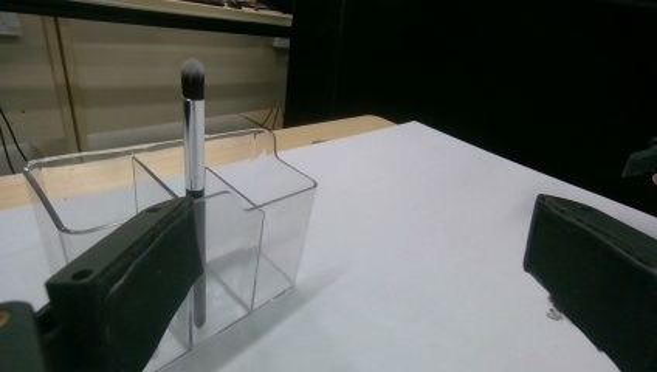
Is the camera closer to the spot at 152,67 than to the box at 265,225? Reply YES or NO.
NO
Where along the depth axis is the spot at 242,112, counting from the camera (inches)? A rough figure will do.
74 inches
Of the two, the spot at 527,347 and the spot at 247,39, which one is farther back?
The spot at 247,39
